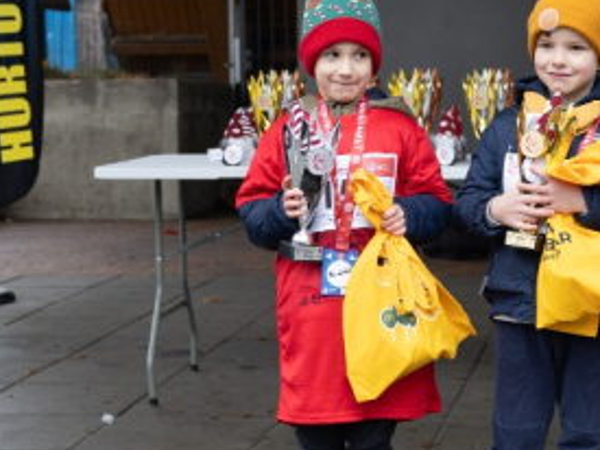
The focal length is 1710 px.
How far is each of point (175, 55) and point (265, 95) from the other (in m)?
12.4

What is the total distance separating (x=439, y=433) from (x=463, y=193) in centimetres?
211

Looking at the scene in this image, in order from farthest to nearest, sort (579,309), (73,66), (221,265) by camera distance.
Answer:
(73,66)
(221,265)
(579,309)

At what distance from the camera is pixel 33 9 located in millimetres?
9104

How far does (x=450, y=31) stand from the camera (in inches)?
522

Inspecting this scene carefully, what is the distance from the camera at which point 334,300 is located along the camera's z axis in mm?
4433

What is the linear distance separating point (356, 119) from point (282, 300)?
518 millimetres

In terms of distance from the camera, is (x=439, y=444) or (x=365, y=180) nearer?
(x=365, y=180)

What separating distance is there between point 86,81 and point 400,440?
10042mm

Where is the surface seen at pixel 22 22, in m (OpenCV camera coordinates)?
(-1.43, -1.05, 9.02)

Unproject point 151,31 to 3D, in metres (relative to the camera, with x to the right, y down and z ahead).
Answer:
(-1.65, -2.16, 19.28)

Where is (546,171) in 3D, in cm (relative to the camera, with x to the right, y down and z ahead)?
(61, -13, 423)

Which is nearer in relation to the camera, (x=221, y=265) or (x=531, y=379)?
(x=531, y=379)

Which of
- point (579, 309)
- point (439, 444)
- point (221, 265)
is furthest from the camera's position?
point (221, 265)

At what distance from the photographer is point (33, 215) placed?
16.0m

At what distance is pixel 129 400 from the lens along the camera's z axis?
7245 millimetres

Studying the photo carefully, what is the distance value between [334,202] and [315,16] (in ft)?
1.60

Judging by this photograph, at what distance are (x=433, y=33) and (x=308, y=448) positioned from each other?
29.6 feet

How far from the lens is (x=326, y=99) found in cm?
457

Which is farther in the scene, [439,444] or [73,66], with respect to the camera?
[73,66]

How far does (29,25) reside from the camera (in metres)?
9.07

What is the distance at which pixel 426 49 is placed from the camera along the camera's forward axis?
13.3 meters

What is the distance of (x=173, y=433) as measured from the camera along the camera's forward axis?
6.57 meters
